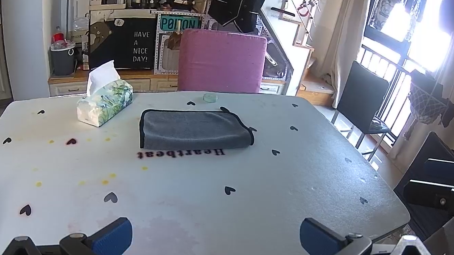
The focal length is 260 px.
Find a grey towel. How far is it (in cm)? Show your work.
Position in the image: (164, 129)
Opposite edges: (140, 130), (247, 127)
Size in pixels = √((247 - 140)² + (130 - 127)²) = 107 px
Actual size ≈ 29.7 cm
Distance = focal length · actual size / size in pixels = 260 · 29.7 / 107 = 72.2 cm
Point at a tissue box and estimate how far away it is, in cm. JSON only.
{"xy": [98, 108], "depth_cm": 62.1}
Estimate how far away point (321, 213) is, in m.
0.542
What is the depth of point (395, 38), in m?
2.042
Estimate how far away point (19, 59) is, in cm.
163.3
